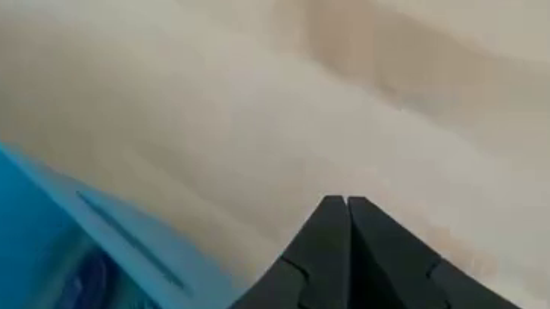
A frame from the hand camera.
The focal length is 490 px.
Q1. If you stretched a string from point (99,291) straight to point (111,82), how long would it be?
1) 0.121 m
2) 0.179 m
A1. 1) 0.121 m

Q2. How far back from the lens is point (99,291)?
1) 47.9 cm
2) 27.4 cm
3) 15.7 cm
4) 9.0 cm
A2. 2) 27.4 cm

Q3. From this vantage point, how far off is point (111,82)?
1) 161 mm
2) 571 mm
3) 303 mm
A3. 3) 303 mm

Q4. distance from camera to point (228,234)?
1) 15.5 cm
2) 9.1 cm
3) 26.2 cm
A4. 3) 26.2 cm

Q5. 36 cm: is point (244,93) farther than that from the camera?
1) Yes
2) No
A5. 2) No

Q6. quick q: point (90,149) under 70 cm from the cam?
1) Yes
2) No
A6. 1) Yes

